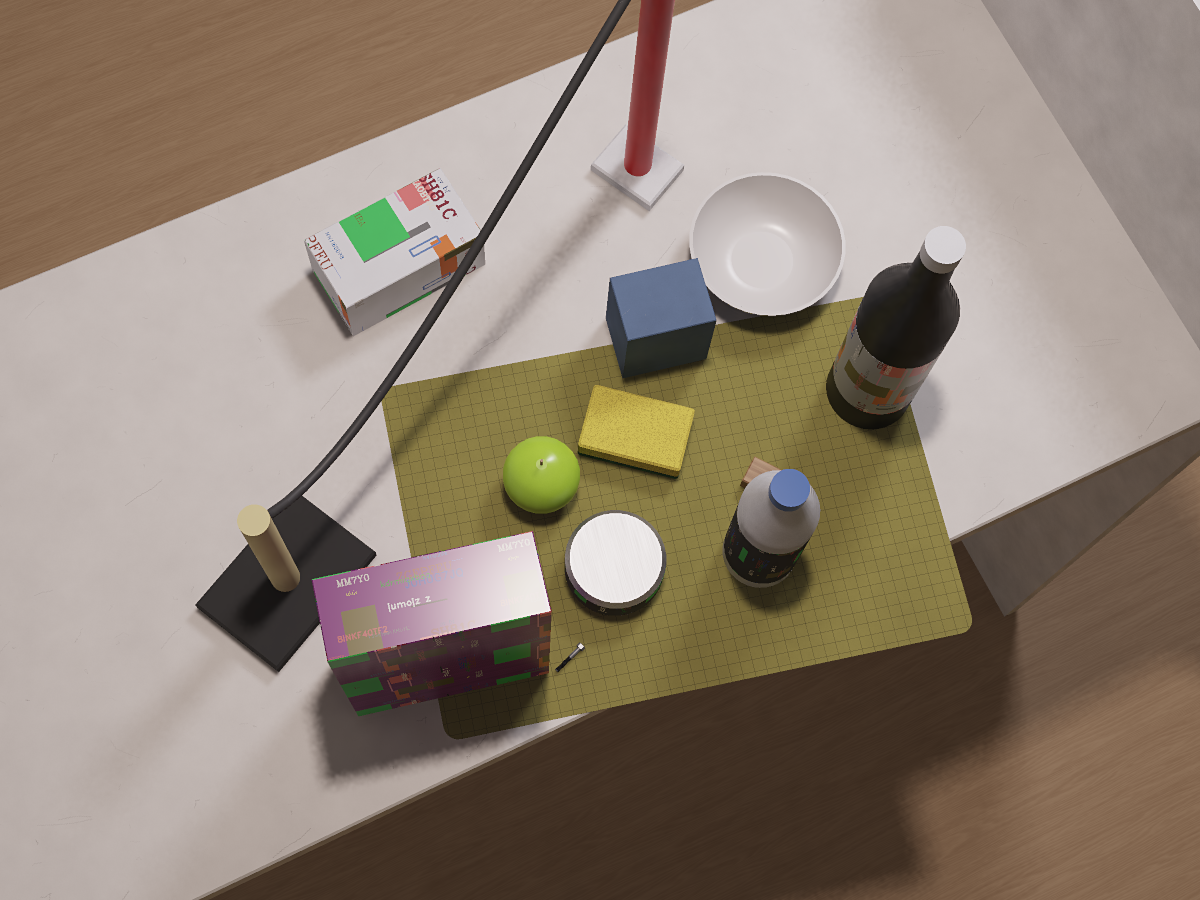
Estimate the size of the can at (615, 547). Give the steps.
True size: about 8.9 cm
Edges: (615, 510), (615, 615)
Size in pixels = 615 - 510 = 105 px
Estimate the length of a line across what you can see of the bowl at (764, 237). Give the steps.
True size: about 13.4 cm
Edges: (733, 178), (802, 308)
Size in pixels = sqrt((802 - 733)^2 + (308 - 178)^2) = 147 px
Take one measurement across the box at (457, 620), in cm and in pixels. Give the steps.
True size: about 16.0 cm
Edges: (325, 650), (548, 600)
Size in pixels = sqrt((548 - 325)^2 + (650 - 600)^2) = 229 px
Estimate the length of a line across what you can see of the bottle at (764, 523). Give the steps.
True size: about 6.1 cm
Edges: (736, 509), (806, 544)
Size in pixels = sqrt((806 - 736)^2 + (544 - 509)^2) = 78 px
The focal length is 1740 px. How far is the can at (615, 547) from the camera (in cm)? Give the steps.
Distance from the camera = focal length * true size / size in pixels = 1740 * 8.9 / 105 = 147.5 cm
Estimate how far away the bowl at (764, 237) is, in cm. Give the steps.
Distance from the camera = focal length * true size / size in pixels = 1740 * 13.4 / 147 = 158.6 cm
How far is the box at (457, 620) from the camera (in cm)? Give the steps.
Distance from the camera = focal length * true size / size in pixels = 1740 * 16.0 / 229 = 121.6 cm
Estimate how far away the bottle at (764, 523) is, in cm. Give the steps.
Distance from the camera = focal length * true size / size in pixels = 1740 * 6.1 / 78 = 136.1 cm
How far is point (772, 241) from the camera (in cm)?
157.5
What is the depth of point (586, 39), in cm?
256.6
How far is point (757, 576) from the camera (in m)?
1.44
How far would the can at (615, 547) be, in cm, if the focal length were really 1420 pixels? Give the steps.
Distance from the camera = focal length * true size / size in pixels = 1420 * 8.9 / 105 = 120.4 cm
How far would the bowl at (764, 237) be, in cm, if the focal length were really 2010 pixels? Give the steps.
Distance from the camera = focal length * true size / size in pixels = 2010 * 13.4 / 147 = 183.2 cm
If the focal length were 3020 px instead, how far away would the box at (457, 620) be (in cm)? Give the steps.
Distance from the camera = focal length * true size / size in pixels = 3020 * 16.0 / 229 = 211.0 cm
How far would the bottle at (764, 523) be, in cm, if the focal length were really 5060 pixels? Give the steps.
Distance from the camera = focal length * true size / size in pixels = 5060 * 6.1 / 78 = 395.7 cm
